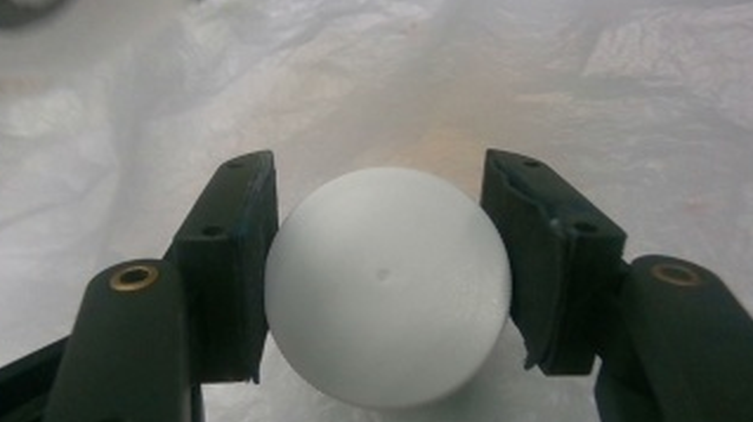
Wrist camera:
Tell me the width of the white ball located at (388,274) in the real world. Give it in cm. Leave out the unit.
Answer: 4.4
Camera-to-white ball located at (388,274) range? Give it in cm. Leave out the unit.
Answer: 9.5
